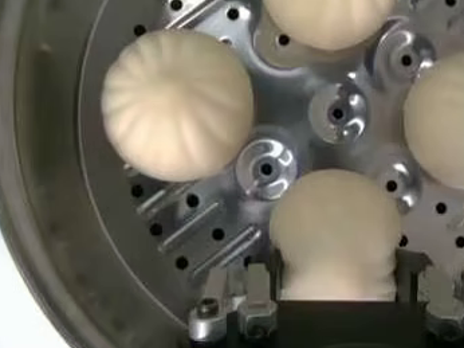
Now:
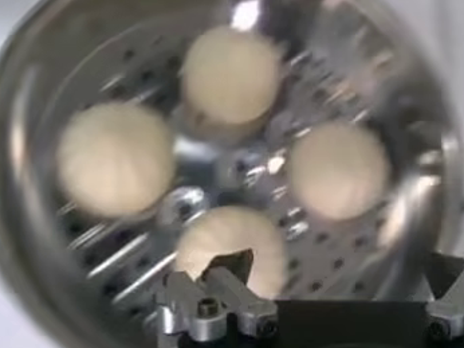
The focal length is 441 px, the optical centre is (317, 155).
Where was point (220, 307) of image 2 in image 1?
on the gripper
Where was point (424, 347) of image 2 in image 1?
on the gripper
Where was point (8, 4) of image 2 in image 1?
out of view
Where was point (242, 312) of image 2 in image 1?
on the gripper
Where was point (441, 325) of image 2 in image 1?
on the gripper
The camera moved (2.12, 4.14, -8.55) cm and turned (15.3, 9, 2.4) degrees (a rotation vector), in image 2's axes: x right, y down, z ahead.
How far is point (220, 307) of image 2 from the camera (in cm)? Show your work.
Match in image 1: it moves with the camera, so can't triangulate
Depth by eye ≈ 15.1 cm
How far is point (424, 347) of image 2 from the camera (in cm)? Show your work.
Match in image 1: it moves with the camera, so can't triangulate
Depth by eye ≈ 14.5 cm
